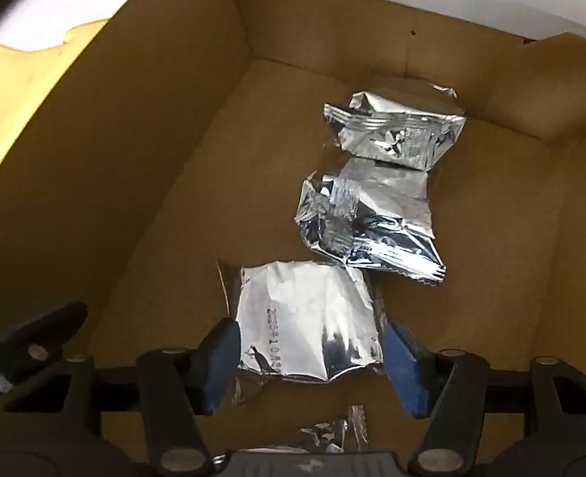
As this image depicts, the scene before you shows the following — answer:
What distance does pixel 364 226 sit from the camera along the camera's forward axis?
184mm

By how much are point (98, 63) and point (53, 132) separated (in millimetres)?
38

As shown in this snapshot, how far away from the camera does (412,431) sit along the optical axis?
0.636 feet

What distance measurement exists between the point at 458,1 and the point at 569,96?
3.21 inches

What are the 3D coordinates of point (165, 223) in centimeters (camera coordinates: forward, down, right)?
(25.7, -0.9, -7.7)

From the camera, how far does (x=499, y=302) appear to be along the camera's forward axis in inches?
8.26

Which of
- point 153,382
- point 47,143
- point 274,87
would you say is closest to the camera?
point 153,382

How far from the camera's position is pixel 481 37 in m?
0.192

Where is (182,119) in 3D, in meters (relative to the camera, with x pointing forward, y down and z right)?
(0.251, -0.071, -0.067)

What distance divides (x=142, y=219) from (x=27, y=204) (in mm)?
90

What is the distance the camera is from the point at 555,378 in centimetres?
7.5

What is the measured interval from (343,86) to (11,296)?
229 mm

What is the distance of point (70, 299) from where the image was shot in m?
0.209

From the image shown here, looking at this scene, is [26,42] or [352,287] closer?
[352,287]

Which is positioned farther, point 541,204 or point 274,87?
point 274,87

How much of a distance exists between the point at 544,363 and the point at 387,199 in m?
0.112

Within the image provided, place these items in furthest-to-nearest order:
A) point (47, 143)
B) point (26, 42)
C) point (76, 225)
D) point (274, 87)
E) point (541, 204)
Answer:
point (26, 42)
point (274, 87)
point (541, 204)
point (76, 225)
point (47, 143)

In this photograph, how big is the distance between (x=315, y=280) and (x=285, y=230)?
0.053 metres

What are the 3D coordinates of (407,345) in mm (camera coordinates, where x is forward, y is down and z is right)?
(111, 29, 30)

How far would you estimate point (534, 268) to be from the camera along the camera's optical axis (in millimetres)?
213

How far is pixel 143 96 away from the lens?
0.210 meters

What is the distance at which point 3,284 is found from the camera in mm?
162

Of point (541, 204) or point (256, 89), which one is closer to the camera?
point (541, 204)
